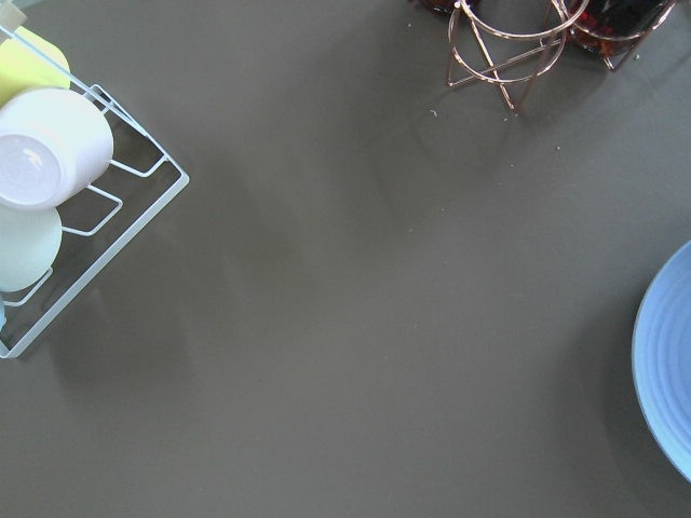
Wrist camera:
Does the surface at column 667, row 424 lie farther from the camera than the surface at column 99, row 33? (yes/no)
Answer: no
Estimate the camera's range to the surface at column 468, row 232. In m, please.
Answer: about 0.419 metres
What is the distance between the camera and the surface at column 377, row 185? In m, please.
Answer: about 0.434 metres
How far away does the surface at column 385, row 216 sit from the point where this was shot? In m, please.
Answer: about 0.429 metres
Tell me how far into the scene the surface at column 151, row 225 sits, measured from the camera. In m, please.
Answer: about 0.455 metres
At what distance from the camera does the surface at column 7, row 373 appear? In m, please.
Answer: about 0.451 metres
